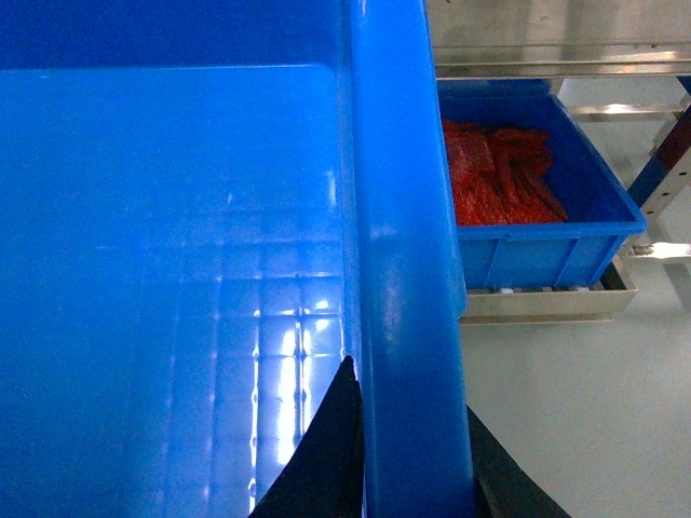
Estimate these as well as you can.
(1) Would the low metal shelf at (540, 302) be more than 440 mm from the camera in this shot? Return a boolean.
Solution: true
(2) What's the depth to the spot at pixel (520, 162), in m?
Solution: 0.942 m
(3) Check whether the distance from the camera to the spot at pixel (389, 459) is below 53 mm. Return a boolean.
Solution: false
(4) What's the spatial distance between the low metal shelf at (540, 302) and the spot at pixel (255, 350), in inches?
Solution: 31.2 in
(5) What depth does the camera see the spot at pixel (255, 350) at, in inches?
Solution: 9.0 in
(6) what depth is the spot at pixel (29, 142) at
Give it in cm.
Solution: 26.4 cm
